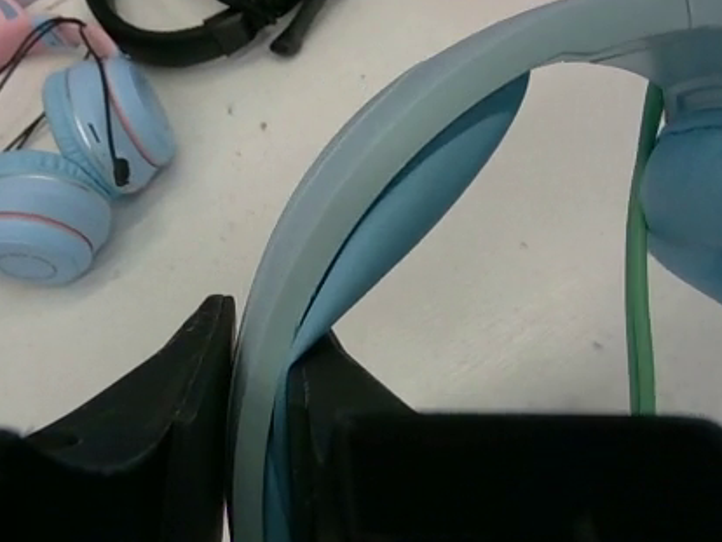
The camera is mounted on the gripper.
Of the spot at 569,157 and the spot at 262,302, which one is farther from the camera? the spot at 569,157
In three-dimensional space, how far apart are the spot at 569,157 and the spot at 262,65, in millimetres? 200 millimetres
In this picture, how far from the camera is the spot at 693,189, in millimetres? 146 millimetres
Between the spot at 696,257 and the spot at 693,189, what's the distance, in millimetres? 25 millimetres
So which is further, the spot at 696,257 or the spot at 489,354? the spot at 489,354
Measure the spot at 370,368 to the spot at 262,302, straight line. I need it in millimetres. 265 millimetres
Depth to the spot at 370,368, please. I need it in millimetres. 367 millimetres
